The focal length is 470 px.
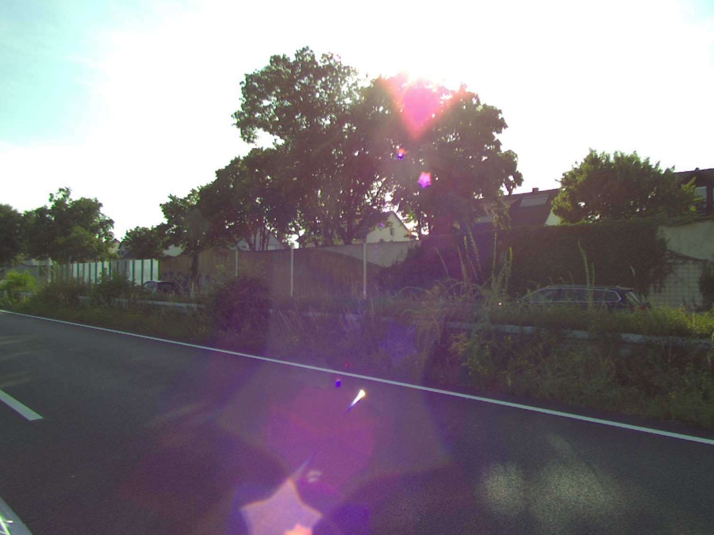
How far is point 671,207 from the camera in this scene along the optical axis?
19913 millimetres

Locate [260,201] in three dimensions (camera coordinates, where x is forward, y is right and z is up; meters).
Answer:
(41.20, -8.36, 5.57)

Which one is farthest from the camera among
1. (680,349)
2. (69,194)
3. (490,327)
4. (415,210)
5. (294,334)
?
(69,194)

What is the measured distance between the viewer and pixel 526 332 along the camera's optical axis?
6585 millimetres

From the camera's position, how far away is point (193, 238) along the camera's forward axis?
38.7 meters

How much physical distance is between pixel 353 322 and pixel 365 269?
54.1 ft

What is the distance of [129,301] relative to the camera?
50.5 feet

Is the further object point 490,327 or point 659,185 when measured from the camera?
point 659,185

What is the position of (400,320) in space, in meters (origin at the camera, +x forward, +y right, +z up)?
(8.01, 0.74, -0.88)

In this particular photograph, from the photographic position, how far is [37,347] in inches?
408

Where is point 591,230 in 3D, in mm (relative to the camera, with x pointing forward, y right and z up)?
(17290, 8646, 1334)

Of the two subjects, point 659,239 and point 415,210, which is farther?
point 415,210

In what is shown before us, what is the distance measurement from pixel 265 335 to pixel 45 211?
74.4 metres

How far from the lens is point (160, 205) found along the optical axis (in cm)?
4432

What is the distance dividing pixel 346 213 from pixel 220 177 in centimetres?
1112

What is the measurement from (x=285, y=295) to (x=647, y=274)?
12.9 m

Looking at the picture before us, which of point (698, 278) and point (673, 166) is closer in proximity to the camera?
point (698, 278)

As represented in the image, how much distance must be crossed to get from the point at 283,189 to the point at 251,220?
9.99 metres

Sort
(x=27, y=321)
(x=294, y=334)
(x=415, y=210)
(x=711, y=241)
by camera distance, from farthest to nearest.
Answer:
(x=415, y=210), (x=27, y=321), (x=711, y=241), (x=294, y=334)

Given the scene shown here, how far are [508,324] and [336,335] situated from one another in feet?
10.7

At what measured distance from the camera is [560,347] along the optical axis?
247 inches

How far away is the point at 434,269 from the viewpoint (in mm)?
21936

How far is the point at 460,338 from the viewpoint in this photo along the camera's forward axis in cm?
719
